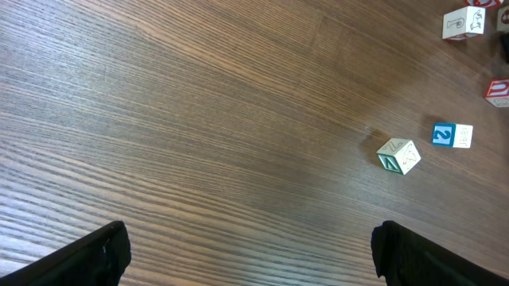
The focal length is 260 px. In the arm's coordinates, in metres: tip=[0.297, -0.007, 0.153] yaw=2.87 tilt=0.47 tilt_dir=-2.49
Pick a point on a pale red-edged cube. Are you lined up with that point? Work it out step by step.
Pale red-edged cube: at (497, 94)
Spot straight below the gripper: (203, 163)
Error right in the image ≈ 0.402 m
Error up in the image ≈ 0.083 m
Image right, in the arm's axes = (cos(yaw), sin(yaw)) = (cos(2.87), sin(2.87)) = (-0.963, 0.268)
Image up, in the arm's axes = (-sin(yaw), cos(yaw)) = (-0.268, -0.963)
Move = error right × image right + error up × image up = 0.402 × (-0.963, 0.268) + 0.083 × (-0.268, -0.963) = (-0.409, 0.028) m
Goal = tip + move = (0.297, -0.007) + (-0.409, 0.028) = (-0.112, 0.021) m
Length of the move = √((-0.409)² + 0.028²) = 0.410 m
Lined up (within 0.02 m)? 0.410 ≥ 0.02, so no
